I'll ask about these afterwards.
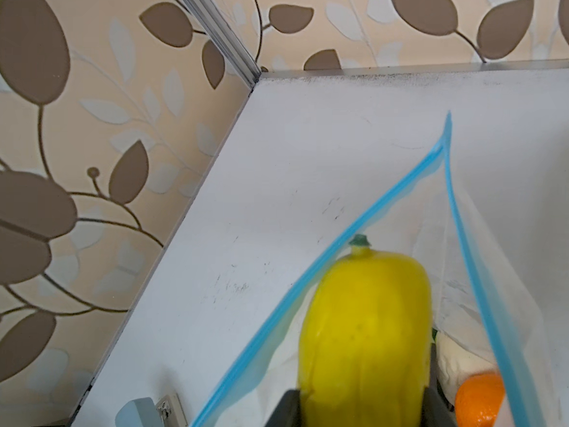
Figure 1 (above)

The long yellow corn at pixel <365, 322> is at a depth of 8cm.
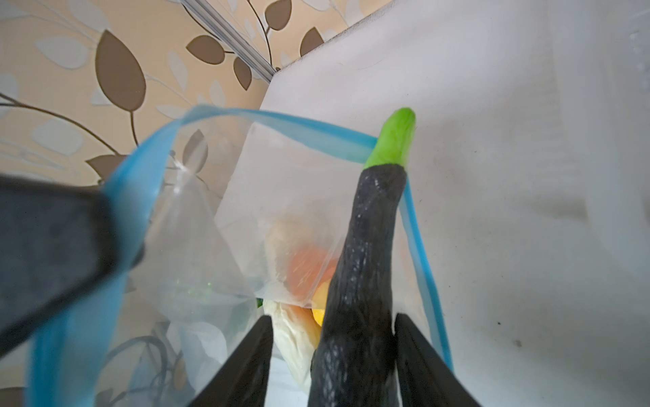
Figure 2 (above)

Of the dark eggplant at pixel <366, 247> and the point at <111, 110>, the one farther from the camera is the point at <111, 110>.
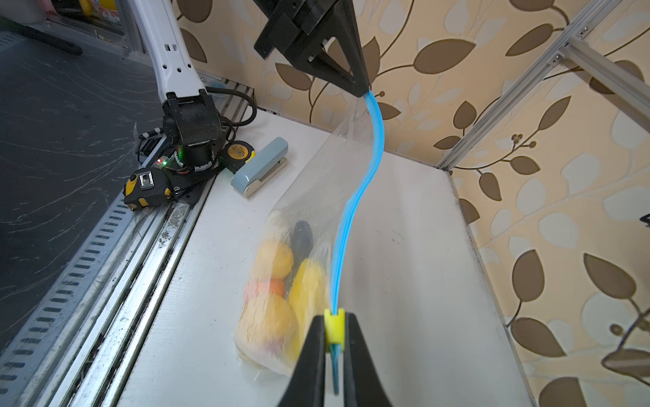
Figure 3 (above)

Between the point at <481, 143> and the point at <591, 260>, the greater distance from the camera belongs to the point at <481, 143>.
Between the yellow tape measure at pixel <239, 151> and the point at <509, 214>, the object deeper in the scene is the point at <509, 214>.
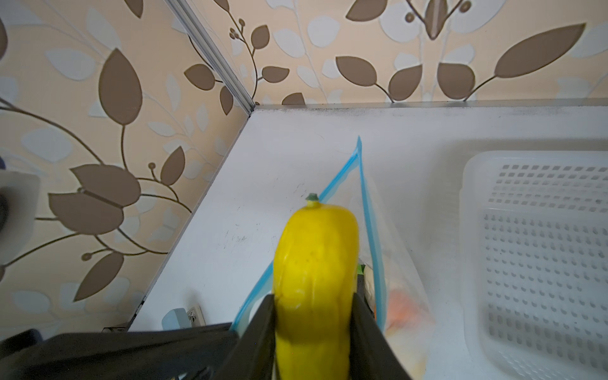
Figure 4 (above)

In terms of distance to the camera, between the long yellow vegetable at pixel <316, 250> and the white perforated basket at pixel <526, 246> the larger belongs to the white perforated basket.
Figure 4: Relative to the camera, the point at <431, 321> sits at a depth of 32cm.
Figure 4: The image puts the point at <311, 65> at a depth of 58cm.
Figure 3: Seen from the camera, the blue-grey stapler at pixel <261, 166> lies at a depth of 48cm.
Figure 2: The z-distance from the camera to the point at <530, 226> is 18cm.
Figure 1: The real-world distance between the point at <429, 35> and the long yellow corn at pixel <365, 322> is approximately 56cm.
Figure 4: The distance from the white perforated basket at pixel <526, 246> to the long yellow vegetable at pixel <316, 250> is 41cm.
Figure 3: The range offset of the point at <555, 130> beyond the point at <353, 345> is 49cm.
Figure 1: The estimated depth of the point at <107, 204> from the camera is 65cm.
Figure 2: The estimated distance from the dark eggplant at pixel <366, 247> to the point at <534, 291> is 16cm.
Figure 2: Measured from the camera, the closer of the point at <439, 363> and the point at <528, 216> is the point at <439, 363>.
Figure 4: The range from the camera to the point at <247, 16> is 53cm.
